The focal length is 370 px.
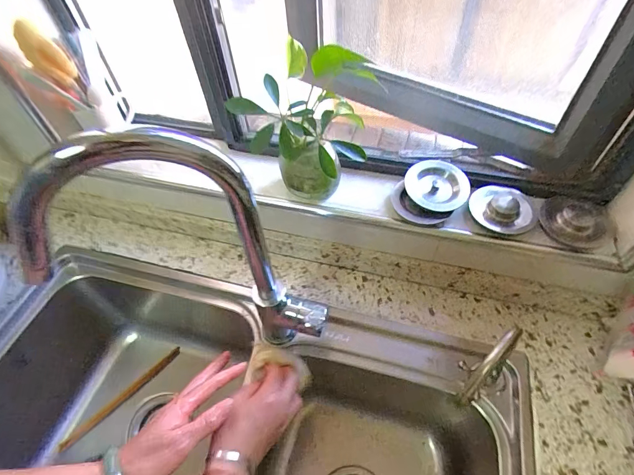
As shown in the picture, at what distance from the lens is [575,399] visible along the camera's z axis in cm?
45.1

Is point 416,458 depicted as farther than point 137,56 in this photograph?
No

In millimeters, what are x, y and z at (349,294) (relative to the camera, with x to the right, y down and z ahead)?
(48, 86, 553)

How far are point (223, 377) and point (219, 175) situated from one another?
242 millimetres

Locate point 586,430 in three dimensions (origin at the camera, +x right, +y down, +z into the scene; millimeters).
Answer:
(317, 227, 430)

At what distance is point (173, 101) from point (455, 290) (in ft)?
2.060

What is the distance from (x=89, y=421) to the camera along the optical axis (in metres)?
0.673

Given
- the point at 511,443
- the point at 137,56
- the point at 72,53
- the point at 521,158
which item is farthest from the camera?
the point at 137,56

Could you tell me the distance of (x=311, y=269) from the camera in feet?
1.931

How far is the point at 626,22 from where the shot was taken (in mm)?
390

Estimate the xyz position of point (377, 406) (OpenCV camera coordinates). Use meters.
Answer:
(0.100, 0.282, 0.610)

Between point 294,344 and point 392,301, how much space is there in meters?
0.157

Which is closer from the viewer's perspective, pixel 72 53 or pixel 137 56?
pixel 72 53

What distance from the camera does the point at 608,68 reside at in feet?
1.404

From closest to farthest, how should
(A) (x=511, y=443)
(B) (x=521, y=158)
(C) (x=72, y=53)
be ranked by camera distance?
(A) (x=511, y=443) → (C) (x=72, y=53) → (B) (x=521, y=158)

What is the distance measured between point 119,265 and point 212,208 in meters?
0.184

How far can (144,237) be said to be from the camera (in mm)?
632

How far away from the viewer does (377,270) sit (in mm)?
564

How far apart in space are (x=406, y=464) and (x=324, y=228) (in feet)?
1.301

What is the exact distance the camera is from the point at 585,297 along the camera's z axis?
486mm

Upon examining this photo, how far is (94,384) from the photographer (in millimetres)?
679

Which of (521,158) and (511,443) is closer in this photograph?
(511,443)

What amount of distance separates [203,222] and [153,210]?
95mm
